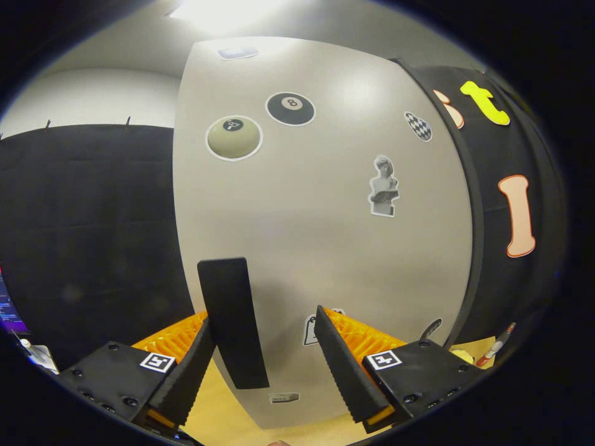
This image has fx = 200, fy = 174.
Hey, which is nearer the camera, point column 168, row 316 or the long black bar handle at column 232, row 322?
The long black bar handle at column 232, row 322
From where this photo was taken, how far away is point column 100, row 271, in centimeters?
53.5 centimeters
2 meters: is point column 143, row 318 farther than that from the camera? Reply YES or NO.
NO
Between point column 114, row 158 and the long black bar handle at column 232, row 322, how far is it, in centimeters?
110.9 centimeters
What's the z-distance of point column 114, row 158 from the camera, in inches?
25.7 inches
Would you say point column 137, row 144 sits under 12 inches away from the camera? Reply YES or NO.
NO
